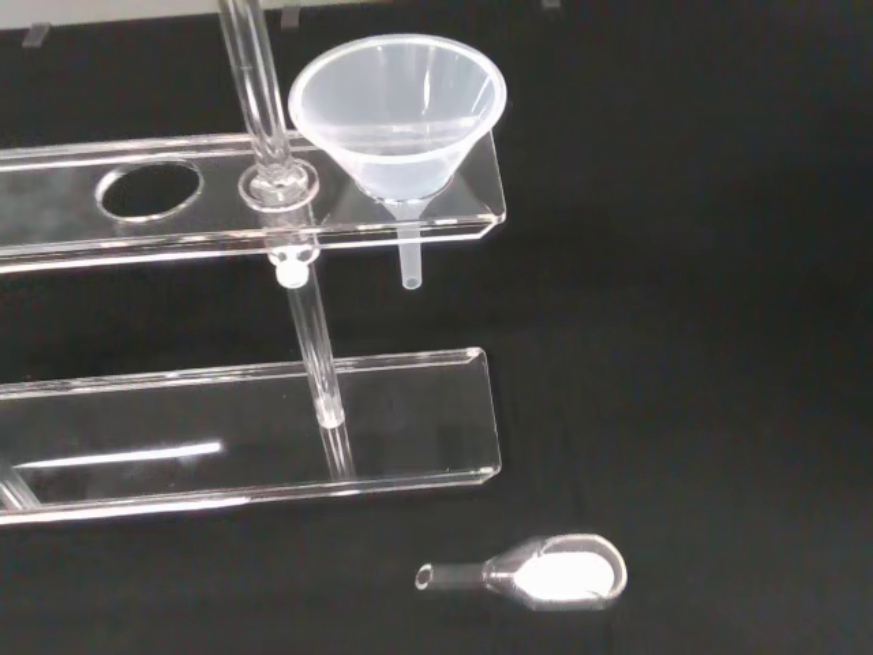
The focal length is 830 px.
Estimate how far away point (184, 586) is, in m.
0.441
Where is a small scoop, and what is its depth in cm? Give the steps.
Pixel: (525, 575)
Edges: (416, 572), (626, 572)
Apparent size = 626 - 416 = 210 px
Physical size ≈ 10.9 cm
Distance = focal length × physical size / apparent size = 830 × 10.9 / 210 = 43.1 cm
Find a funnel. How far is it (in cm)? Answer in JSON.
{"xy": [398, 118], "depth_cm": 37.6}
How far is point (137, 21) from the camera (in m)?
0.874
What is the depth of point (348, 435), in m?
0.501
